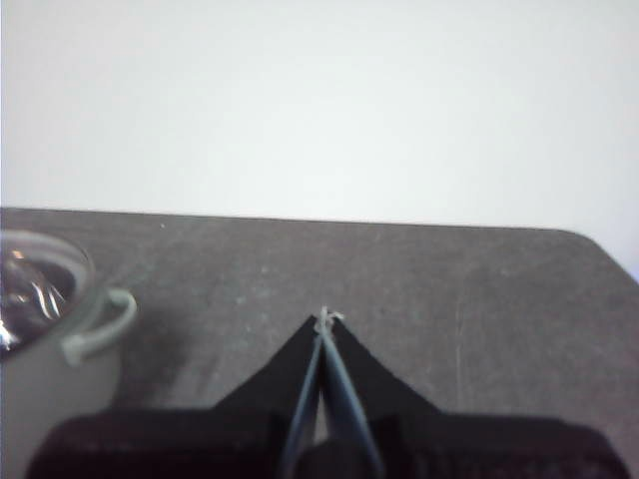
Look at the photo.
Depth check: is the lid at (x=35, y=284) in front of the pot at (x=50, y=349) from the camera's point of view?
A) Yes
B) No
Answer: B)
